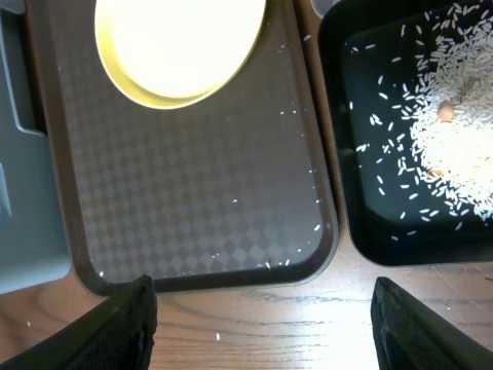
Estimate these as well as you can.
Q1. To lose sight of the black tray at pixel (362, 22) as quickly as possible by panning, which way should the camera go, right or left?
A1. left

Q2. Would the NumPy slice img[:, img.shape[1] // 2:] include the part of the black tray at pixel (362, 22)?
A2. yes

